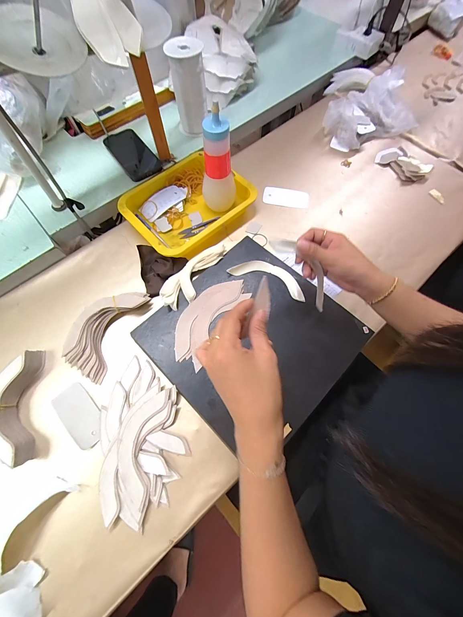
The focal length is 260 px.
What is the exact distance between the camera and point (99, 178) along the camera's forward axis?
0.582 meters

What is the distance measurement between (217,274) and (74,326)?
26.8 centimetres

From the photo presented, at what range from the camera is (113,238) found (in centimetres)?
54.8

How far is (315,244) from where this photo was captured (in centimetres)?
38.0

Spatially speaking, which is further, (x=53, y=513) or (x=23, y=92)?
(x=23, y=92)

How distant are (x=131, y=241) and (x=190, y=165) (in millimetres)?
227

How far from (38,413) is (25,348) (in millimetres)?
120

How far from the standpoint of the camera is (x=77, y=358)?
0.432 m

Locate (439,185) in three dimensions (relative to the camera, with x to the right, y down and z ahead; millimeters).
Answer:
(496, -293, 609)

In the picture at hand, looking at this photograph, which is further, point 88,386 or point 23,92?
point 23,92

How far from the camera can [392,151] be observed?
2.057 feet

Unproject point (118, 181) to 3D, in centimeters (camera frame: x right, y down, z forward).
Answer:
(-25.5, -28.7, 57.6)

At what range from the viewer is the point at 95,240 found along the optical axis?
546 millimetres

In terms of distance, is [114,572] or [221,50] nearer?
[114,572]

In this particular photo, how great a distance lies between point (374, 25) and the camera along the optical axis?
71.3cm

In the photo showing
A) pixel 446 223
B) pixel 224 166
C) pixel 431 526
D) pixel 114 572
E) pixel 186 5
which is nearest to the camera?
pixel 431 526

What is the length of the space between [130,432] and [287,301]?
1.103ft

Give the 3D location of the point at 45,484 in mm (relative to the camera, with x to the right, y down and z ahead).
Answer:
(-276, 261, 380)

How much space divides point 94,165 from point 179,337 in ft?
1.565

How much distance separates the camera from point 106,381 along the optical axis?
1.427 feet

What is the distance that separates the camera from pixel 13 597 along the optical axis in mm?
321

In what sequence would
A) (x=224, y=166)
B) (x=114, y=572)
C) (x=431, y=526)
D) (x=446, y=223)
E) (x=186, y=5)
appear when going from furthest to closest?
1. (x=186, y=5)
2. (x=446, y=223)
3. (x=224, y=166)
4. (x=114, y=572)
5. (x=431, y=526)

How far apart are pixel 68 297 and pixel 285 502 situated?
0.492m
